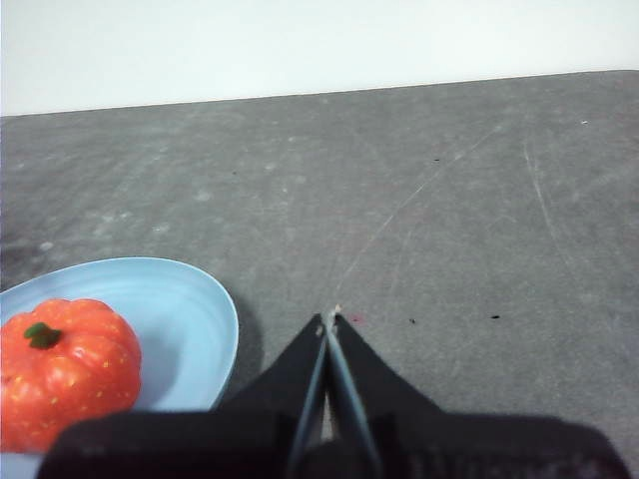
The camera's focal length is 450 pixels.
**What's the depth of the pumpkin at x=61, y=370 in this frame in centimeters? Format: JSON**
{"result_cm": 21}

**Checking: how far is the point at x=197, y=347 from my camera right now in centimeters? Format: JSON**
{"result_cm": 28}

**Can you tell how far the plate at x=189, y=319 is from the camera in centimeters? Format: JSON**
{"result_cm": 30}

